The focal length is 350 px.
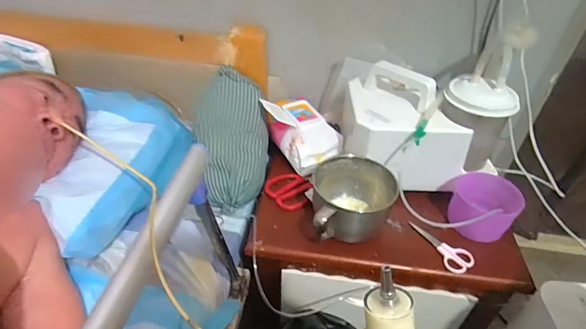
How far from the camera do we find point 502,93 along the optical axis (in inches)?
22.78

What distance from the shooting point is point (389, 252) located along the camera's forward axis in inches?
24.18

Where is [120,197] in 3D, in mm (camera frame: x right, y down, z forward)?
(-278, 54, 571)

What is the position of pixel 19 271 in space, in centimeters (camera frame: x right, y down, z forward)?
(-36.6, 14.4, 47.4)

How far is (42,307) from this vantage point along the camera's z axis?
1.564 ft

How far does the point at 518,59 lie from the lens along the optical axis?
2.009 ft

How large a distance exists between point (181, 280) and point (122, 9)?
590 millimetres

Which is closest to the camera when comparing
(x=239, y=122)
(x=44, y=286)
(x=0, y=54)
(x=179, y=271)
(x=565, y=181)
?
(x=44, y=286)

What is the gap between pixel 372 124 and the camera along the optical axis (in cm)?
60.9

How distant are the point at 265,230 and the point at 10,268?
1.181 feet

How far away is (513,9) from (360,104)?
0.291m

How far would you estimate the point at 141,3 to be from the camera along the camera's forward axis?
0.779 meters

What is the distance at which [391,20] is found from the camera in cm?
69.8

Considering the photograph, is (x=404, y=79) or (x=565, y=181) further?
(x=565, y=181)

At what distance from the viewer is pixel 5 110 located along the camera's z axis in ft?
1.738

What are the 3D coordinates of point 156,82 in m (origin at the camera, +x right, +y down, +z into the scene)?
(-0.310, -0.187, 0.806)

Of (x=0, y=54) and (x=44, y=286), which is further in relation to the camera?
(x=0, y=54)

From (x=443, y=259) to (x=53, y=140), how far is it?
0.662m

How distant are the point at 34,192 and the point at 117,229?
13.3 cm

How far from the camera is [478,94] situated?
58.7cm

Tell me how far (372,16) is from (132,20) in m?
0.522

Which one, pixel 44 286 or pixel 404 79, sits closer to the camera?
pixel 44 286

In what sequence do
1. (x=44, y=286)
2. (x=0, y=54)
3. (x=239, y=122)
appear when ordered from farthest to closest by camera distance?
1. (x=0, y=54)
2. (x=239, y=122)
3. (x=44, y=286)
